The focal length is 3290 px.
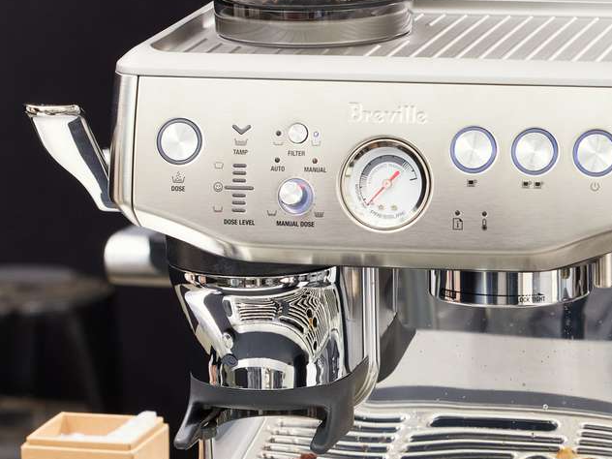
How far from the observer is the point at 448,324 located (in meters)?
2.22

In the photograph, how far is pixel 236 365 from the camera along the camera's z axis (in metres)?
2.00

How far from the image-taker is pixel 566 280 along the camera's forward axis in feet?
6.57

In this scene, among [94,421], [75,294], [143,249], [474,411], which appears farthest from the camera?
[75,294]

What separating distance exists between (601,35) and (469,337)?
0.84 ft

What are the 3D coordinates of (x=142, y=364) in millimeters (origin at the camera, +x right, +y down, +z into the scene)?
(-317, 263, 6414)

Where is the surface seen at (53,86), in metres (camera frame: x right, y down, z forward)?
(-0.46, -0.26, 6.07)

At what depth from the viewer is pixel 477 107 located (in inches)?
74.6

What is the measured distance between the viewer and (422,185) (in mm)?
1902

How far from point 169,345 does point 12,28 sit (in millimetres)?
756

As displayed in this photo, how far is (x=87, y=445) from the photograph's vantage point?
2.63 meters

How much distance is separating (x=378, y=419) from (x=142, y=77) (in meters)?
0.38

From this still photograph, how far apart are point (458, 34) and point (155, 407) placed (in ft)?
14.4

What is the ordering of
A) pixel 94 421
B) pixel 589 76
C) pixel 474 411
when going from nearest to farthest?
pixel 589 76
pixel 474 411
pixel 94 421

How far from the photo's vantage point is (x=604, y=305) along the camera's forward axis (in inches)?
85.4

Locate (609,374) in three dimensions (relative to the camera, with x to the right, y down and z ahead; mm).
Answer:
(201, 96, 2176)

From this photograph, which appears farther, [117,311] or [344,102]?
[117,311]

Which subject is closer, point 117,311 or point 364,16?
point 364,16

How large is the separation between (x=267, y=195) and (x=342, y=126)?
2.4 inches

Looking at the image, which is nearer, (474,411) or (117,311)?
(474,411)

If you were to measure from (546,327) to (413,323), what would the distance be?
93mm

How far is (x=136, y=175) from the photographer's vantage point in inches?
77.6

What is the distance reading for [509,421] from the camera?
87.5 inches
